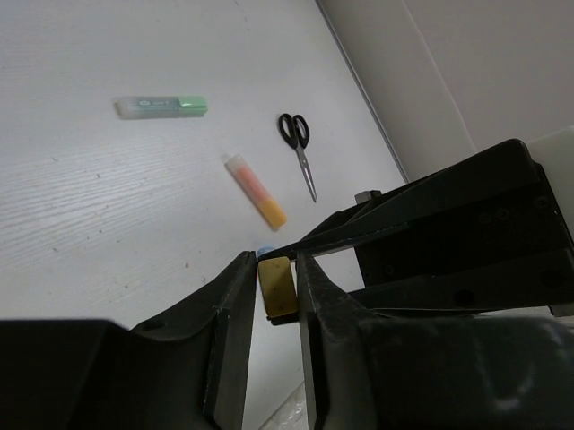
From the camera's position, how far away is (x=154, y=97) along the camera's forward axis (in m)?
0.437

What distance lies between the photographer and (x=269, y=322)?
45.6cm

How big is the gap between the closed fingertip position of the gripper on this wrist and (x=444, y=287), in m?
0.073

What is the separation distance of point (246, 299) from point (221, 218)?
1.185 feet

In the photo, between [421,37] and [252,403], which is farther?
[421,37]

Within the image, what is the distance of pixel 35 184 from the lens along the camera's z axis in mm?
333

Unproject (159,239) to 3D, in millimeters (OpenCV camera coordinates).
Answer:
(-147, 22, 395)

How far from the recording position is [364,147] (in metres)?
0.736

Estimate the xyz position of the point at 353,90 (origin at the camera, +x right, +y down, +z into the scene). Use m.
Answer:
(0.143, -0.288, 0.781)

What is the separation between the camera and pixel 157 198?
0.409 metres

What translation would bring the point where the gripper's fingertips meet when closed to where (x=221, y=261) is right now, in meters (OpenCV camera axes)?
(-0.080, 0.035, 0.289)

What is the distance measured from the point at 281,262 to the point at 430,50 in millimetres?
771

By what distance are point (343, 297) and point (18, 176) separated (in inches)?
14.23

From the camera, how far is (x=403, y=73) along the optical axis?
0.792 m

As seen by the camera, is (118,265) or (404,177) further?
(404,177)

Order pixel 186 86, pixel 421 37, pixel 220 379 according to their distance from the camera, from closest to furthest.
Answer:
pixel 220 379, pixel 186 86, pixel 421 37

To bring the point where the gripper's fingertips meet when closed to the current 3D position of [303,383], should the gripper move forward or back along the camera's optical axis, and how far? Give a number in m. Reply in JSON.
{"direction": "back", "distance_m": 0.093}

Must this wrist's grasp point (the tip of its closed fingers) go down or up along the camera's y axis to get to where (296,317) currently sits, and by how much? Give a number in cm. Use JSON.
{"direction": "down", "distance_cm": 2.4}

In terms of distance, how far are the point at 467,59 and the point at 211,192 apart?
1.955ft

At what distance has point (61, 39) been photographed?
391 mm

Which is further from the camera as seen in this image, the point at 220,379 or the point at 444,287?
the point at 444,287

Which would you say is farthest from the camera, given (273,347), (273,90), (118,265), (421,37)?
(421,37)

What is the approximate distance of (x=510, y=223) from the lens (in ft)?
0.516

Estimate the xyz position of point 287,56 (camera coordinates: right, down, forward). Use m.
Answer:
(-0.004, -0.307, 0.657)

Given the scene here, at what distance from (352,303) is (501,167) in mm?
105

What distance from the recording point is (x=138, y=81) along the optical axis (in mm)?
438

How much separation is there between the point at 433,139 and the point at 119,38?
65.4cm
